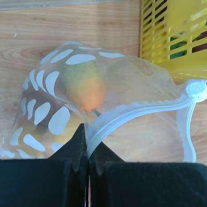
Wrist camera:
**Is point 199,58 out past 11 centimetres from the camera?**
Yes.

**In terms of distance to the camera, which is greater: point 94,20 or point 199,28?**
Point 94,20.

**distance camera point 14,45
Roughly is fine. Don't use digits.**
Thirty-three centimetres.

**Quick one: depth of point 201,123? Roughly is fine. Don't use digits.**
Fifty centimetres.

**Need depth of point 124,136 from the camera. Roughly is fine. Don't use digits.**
Forty-one centimetres.

